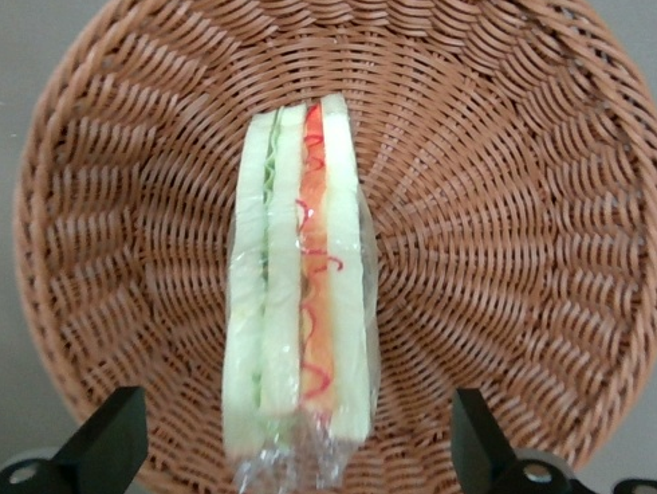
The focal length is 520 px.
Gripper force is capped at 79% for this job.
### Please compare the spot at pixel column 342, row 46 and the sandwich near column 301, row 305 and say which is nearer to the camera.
That would be the sandwich near column 301, row 305.

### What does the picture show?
A sandwich in clear plastic wrap lies in a round brown wicker basket on a grey surface, with two black gripper fingers at the bottom edge.

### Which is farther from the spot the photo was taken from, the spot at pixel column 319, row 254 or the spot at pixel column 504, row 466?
The spot at pixel column 319, row 254 is more distant.

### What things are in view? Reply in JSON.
["wrapped sandwich", "round wicker basket", "grey surface", "black gripper fingers"]

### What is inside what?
The wrapped sandwich is in the wicker basket.

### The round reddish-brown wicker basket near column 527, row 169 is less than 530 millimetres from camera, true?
yes

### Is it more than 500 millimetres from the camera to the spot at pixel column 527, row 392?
no

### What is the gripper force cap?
The gripper force cap is 79%.

